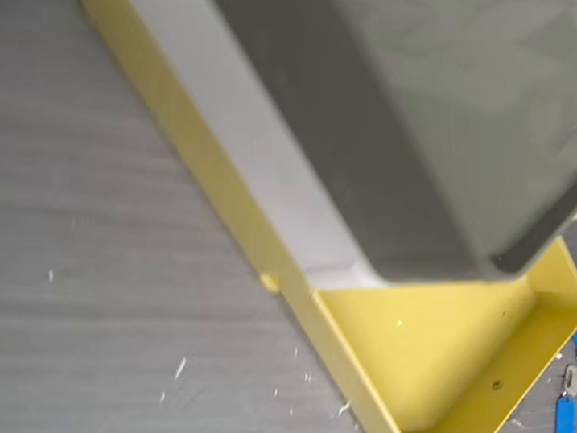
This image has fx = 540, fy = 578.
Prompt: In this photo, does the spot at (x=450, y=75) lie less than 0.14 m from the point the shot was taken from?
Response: no

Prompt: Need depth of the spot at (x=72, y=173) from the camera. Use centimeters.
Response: 33.1

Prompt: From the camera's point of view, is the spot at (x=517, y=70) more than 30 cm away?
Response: no

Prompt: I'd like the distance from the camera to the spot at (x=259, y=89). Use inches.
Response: 8.8

